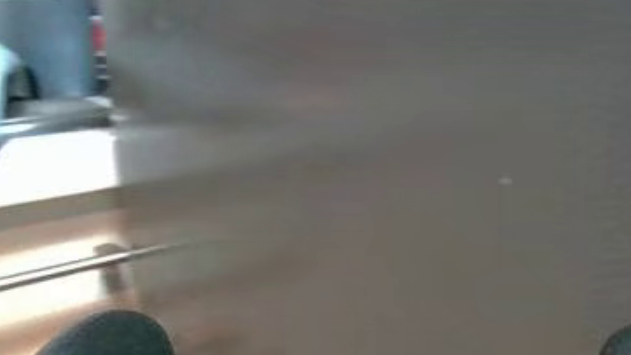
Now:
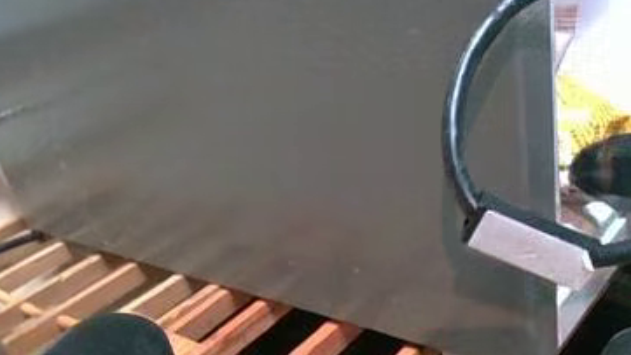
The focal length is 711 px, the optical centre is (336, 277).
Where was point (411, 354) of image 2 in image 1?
out of view
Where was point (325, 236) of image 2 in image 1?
out of view
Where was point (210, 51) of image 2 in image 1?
[374, 289]
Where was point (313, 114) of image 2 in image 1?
out of view
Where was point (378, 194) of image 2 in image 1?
out of view
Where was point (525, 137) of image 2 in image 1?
out of view
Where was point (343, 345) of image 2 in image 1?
out of view
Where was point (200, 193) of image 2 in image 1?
out of view
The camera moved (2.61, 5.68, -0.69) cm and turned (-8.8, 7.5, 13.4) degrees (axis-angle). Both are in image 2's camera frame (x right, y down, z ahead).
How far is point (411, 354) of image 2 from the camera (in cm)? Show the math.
Same point in image 1: out of view, so can't triangulate
Estimated depth ≈ 31.5 cm
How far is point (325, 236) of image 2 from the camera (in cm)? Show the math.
Same point in image 1: out of view, so can't triangulate
Estimated depth ≈ 32.1 cm
